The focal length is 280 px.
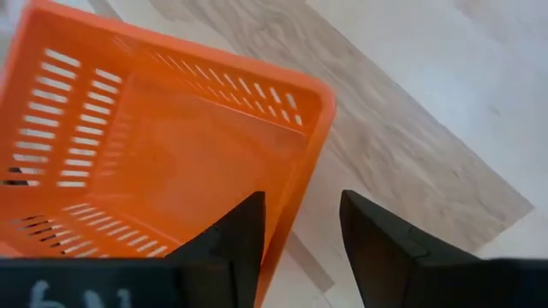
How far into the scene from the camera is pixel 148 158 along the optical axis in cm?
18.4

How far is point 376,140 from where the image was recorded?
0.142m

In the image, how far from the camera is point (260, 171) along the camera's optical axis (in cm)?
16.1

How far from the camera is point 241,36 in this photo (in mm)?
172

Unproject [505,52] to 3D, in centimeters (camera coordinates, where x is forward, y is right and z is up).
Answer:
(12.5, 10.5, 4.7)

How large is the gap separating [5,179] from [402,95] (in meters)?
0.213

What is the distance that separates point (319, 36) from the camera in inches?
6.12

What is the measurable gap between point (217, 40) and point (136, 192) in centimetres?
11.4

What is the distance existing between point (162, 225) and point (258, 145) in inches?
3.20

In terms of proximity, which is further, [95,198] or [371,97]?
[95,198]

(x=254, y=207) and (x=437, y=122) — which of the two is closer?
(x=254, y=207)

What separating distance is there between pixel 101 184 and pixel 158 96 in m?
0.074

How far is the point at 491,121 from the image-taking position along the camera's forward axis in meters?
0.125

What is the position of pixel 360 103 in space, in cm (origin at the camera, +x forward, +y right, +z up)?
(14.6, 4.5, 2.7)

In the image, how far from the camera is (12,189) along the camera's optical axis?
0.490 ft

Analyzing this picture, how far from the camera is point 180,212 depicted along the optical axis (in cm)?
17.4
